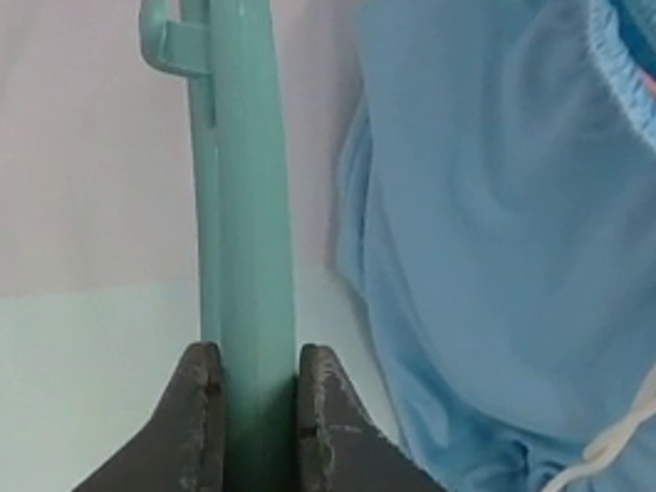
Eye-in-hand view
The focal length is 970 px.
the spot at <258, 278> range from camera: 13 cm.
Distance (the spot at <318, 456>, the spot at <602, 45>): 28 cm.
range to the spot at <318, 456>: 10 cm.
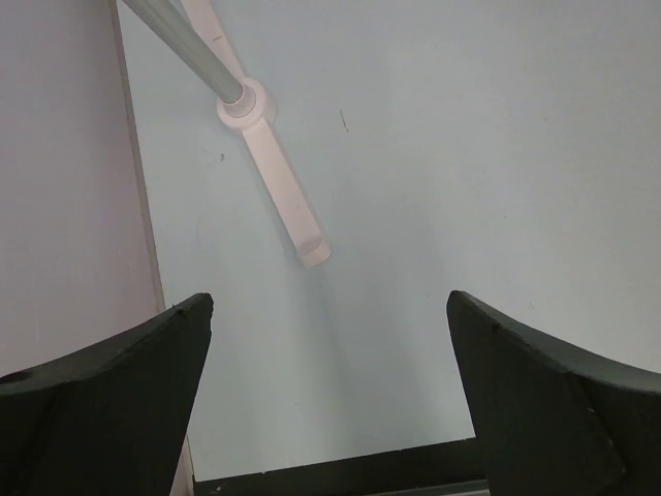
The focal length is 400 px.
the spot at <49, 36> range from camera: 43 cm.
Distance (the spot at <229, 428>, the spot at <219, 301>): 13 cm.
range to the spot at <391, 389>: 36 cm.
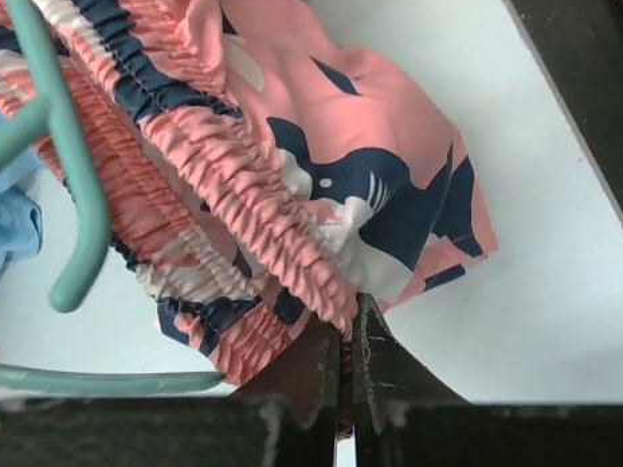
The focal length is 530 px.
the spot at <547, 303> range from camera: 28 cm.
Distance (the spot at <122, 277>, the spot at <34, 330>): 20 cm.
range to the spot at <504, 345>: 30 cm.
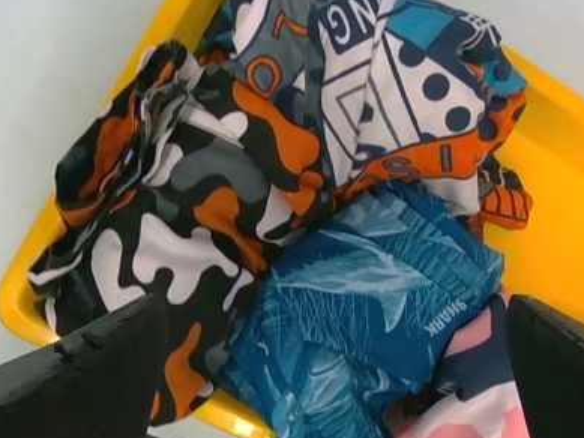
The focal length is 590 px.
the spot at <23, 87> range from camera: 34 cm.
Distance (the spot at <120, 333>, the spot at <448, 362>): 21 cm.
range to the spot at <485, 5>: 37 cm.
